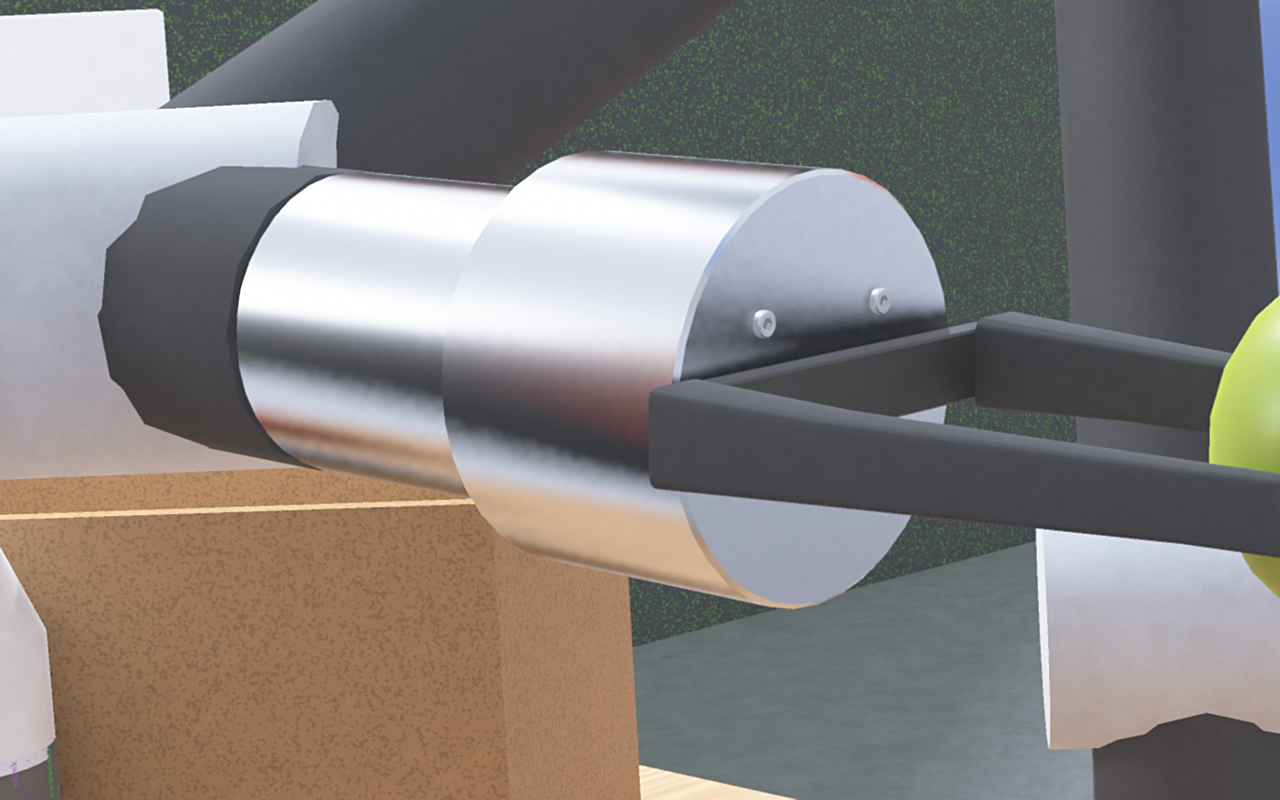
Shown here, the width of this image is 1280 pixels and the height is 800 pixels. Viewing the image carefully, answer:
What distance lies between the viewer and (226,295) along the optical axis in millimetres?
595

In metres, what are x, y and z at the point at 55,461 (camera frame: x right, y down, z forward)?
(-0.132, 0.014, 0.650)

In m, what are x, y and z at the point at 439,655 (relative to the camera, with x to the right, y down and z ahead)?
(-0.068, 0.086, 0.969)

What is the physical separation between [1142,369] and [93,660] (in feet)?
1.79

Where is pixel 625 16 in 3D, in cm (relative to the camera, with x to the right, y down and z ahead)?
(-0.4, -9.8, 73.4)

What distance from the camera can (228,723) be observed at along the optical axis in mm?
982

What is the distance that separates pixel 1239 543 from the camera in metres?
0.43

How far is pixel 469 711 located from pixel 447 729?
0.033 ft

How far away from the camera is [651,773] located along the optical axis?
4.764 feet

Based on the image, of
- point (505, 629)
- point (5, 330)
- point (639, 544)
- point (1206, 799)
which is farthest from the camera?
point (505, 629)

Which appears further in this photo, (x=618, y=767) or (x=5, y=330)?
(x=618, y=767)

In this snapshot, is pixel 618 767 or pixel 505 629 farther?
pixel 618 767

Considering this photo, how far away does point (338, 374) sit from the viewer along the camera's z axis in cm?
57.2

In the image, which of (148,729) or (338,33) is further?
(148,729)

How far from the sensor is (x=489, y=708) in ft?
3.18

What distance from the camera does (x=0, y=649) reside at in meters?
0.93

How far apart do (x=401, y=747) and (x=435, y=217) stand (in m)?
0.44

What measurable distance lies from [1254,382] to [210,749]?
61.1cm

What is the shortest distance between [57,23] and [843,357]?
256.2 centimetres

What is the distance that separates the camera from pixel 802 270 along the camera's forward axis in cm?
52.2

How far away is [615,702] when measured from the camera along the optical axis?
1.21 meters

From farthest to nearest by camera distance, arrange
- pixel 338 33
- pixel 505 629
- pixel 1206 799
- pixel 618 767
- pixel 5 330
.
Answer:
pixel 618 767 → pixel 505 629 → pixel 1206 799 → pixel 338 33 → pixel 5 330

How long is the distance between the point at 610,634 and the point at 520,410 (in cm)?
68.9
